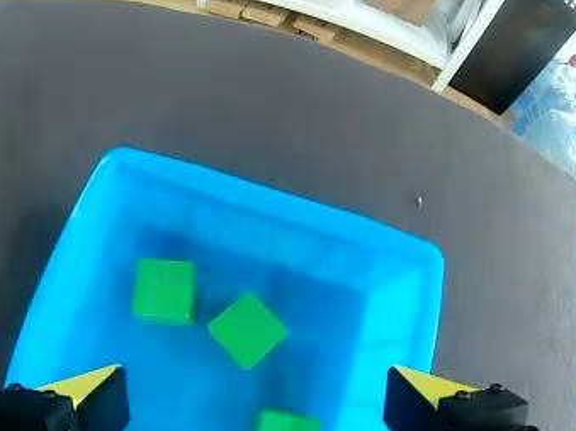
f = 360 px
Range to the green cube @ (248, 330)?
roughly 16.8 cm
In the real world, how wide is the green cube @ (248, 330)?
roughly 2.7 cm
